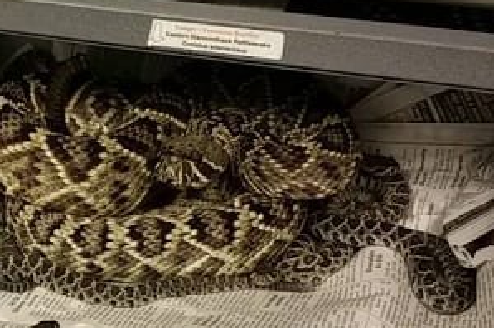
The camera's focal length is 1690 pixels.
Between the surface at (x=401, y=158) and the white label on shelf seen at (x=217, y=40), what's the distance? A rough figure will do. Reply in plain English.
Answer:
The surface at (x=401, y=158) and the white label on shelf seen at (x=217, y=40) sit about 28 cm from each other.
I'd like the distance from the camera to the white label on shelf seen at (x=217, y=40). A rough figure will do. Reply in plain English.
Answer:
The distance from the camera to the white label on shelf seen at (x=217, y=40) comes out to 126 cm.
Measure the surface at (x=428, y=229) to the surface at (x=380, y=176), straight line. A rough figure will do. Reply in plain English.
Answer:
In the real scene, the surface at (x=428, y=229) and the surface at (x=380, y=176) are separated by 6 cm, point to point.
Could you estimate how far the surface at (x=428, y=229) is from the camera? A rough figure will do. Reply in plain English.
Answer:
As far as I can tell, the surface at (x=428, y=229) is 139 cm from the camera.
